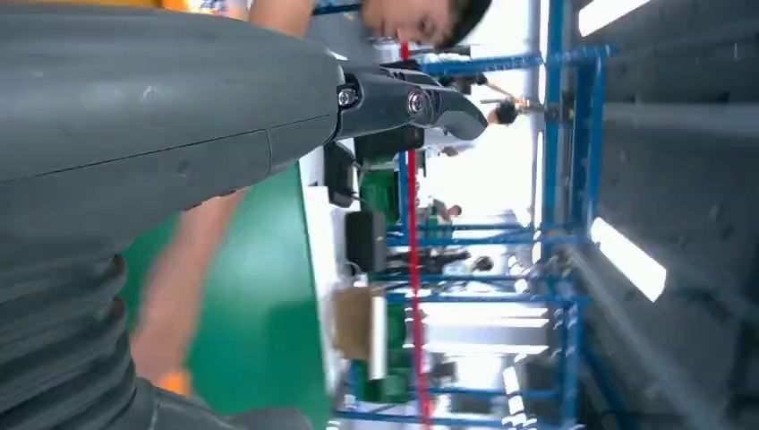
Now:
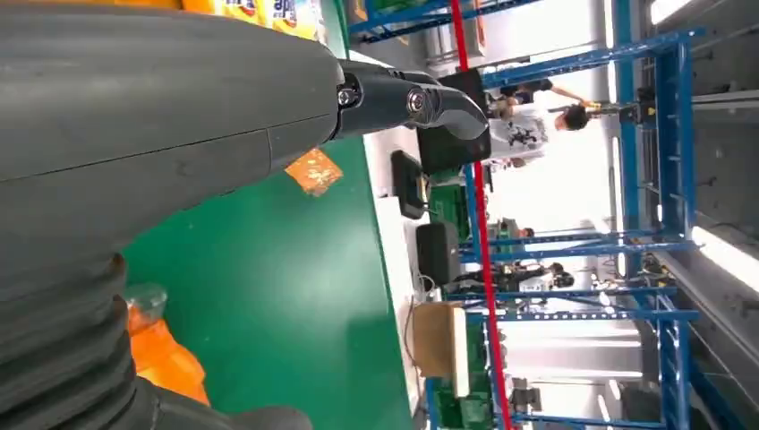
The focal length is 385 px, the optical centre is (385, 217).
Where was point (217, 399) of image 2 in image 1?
hidden
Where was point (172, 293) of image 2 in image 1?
hidden
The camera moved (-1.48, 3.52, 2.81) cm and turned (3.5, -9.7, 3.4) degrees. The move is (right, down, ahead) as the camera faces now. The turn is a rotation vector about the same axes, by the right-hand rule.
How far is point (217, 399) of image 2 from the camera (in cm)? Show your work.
In image 1: hidden, so can't triangulate
Depth by eye ≈ 42.6 cm
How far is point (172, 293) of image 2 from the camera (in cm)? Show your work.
In image 1: hidden, so can't triangulate
Depth by eye ≈ 38.5 cm
